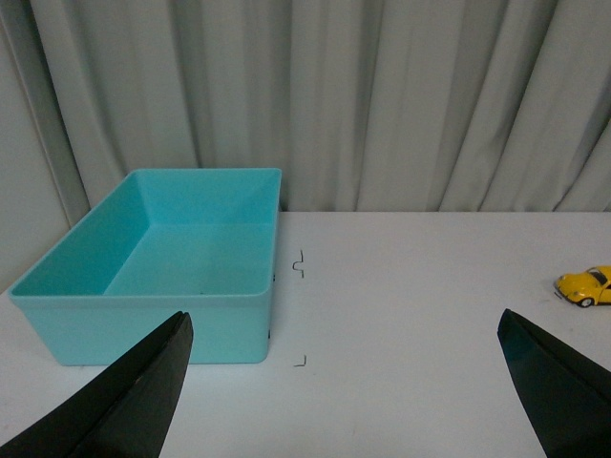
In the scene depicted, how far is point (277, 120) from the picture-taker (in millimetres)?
582

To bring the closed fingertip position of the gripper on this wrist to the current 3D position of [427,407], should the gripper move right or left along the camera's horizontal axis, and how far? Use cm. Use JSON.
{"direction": "right", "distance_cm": 10.8}

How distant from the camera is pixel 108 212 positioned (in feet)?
1.71

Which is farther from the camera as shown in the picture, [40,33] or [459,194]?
[459,194]

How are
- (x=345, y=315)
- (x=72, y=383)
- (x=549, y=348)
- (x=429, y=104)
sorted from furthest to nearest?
(x=429, y=104)
(x=345, y=315)
(x=72, y=383)
(x=549, y=348)

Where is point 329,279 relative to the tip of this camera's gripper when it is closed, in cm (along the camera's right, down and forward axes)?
(2.5, 4.0, 42.7)

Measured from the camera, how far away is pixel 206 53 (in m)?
0.52

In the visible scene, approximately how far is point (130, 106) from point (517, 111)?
0.59 m

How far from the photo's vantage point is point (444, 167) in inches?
24.90

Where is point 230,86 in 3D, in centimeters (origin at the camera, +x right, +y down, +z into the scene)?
(-10.7, -21.3, 54.5)

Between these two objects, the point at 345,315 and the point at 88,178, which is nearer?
the point at 345,315

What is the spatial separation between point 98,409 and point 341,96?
0.55 meters

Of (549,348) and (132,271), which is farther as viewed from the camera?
(132,271)

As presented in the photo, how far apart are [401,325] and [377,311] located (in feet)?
0.11

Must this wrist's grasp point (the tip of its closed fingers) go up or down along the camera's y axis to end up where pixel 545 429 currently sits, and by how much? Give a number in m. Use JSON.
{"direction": "down", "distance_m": 0.022}

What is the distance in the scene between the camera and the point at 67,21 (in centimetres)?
47.5

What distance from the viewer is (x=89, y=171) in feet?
1.96

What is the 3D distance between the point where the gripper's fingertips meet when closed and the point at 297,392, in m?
0.30

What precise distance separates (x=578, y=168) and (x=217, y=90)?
60.5cm

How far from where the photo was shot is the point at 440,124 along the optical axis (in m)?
0.58

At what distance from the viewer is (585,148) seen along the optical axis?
0.62 meters

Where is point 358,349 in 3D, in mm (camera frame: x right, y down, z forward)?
(59, 128, 423)

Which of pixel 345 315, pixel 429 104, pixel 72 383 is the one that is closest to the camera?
pixel 72 383

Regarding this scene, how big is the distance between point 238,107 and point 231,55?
0.07 m

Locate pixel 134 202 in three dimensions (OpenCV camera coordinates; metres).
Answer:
(-0.266, -0.049, 0.590)

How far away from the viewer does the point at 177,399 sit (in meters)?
0.09

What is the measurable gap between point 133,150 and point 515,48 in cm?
57.8
